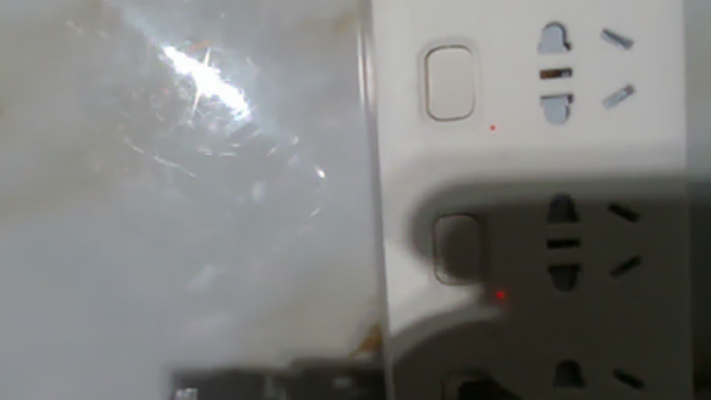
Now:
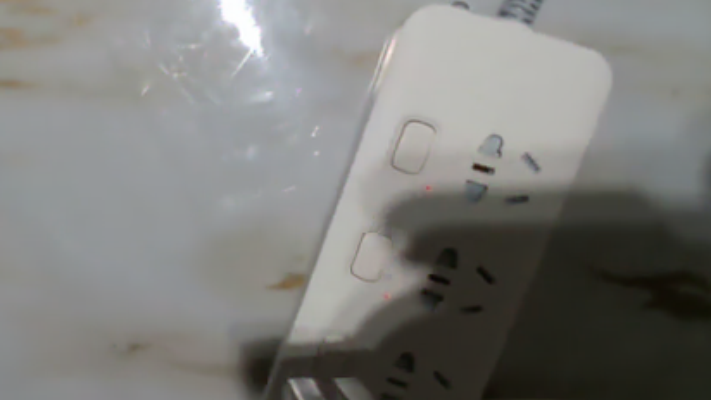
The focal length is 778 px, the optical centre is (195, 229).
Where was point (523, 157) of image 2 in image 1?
[603, 36]
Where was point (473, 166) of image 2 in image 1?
[541, 75]
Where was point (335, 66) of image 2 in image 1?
[309, 42]
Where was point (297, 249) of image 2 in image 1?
[363, 289]
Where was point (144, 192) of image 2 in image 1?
[142, 291]
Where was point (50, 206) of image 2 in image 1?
[37, 354]
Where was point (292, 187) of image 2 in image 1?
[320, 208]
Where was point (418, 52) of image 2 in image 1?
out of view
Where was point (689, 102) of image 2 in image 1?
out of view
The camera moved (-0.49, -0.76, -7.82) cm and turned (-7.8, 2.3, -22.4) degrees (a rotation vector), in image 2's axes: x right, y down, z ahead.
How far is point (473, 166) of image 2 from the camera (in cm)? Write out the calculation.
In image 1: (541, 75)
Lens distortion: small
With the camera's turn undone = (541, 75) rotated by (7.8, -2.3, 22.4) degrees = (566, 109)
Shift in x = 566 − 473 = 93 px
Pixels from centre = 566 − 195 = 371 px
Depth = (focal length × move right − pixels from centre × move ahead) ÷ shift = (778 × (-0.49) − 371 × (-7.82)) ÷ 93 = (-381.22 − (-2901.22)) ÷ 93 = 2520 ÷ 93 = 27.1 cm
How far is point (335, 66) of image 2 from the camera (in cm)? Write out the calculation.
In image 1: (309, 42)
Lens distortion: small
With the camera's turn undone = (309, 42) rotated by (7.8, -2.3, 22.4) degrees = (367, -16)
Shift in y = -16 − 66 = -82 px
Pixels from centre = -16 − 229 = -245 px
Depth = (focal length × move down − pixels from centre × move ahead) ÷ shift = (778 × (-0.76) − (-245) × (-7.82)) ÷ (-82) = (-591.28 − 1915.9) ÷ (-82) = -2507.18 ÷ (-82) = 30.6 cm
